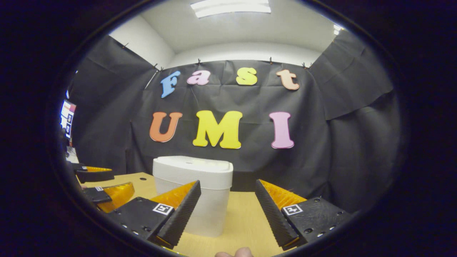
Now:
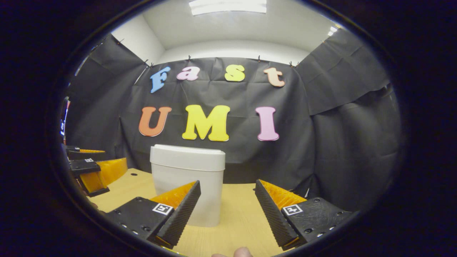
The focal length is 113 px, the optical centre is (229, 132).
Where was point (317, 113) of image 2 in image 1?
[334, 118]
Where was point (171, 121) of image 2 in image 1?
[182, 127]
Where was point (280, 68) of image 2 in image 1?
[294, 70]
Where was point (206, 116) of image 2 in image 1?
[217, 122]
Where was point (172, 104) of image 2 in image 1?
[183, 109]
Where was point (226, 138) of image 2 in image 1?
[238, 146]
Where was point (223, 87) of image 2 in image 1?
[235, 92]
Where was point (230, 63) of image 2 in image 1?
[241, 66]
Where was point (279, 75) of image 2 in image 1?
[293, 78]
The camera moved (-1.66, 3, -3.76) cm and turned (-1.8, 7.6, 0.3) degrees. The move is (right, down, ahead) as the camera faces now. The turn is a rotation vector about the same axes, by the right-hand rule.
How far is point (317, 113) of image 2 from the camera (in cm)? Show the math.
In image 1: (334, 118)
Lens distortion: too large to triangulate
Estimated depth ≈ 69.4 cm
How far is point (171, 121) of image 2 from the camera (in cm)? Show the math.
In image 1: (182, 127)
Lens distortion: too large to triangulate
Estimated depth ≈ 81.0 cm
